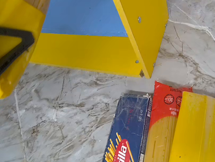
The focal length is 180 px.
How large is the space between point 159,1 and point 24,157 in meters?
0.46

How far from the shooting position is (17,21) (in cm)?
28.7

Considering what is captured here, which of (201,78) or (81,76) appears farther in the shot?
(81,76)

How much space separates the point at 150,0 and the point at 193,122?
0.24 m

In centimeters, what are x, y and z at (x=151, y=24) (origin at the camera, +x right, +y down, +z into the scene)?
(9.9, -11.7, 38.8)

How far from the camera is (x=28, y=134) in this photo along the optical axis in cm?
49.8

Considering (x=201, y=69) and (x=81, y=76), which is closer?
(x=201, y=69)

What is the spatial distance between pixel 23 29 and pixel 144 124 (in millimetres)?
243

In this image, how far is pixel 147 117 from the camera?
0.35 meters

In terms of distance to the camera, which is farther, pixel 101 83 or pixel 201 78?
pixel 101 83

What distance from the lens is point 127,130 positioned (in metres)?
0.35

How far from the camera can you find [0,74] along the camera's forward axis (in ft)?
0.87

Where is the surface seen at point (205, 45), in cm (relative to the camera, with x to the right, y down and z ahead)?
(24.0, -8.3, 40.1)

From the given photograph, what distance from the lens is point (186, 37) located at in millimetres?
439

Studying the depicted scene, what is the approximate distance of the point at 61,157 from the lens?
422 millimetres

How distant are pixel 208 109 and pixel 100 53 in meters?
0.32

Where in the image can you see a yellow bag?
[197,134]

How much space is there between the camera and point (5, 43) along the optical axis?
28.3 centimetres
